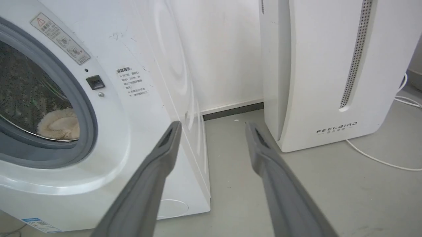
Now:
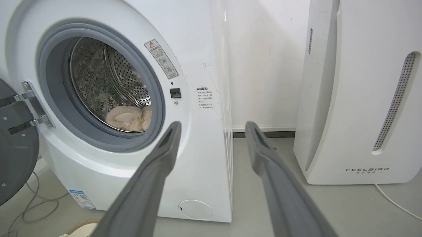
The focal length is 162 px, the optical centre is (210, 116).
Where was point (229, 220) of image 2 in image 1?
[208, 209]
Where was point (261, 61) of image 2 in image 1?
[217, 32]
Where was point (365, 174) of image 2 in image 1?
[335, 132]
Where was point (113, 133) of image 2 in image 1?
[51, 145]
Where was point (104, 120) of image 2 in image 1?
[36, 132]
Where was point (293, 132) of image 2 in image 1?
[262, 103]
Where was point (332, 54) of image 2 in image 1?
[285, 7]
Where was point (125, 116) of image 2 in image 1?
[62, 123]
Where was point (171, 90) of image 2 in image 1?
[88, 79]
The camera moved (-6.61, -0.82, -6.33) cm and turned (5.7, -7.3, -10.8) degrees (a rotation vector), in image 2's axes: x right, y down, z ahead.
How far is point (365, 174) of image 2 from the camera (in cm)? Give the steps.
In image 1: (335, 132)
Lens distortion: too large to triangulate
Estimated depth ≈ 55.9 cm
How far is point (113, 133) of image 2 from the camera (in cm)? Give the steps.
In image 1: (51, 145)
Lens distortion: too large to triangulate
Estimated depth ≈ 52.9 cm
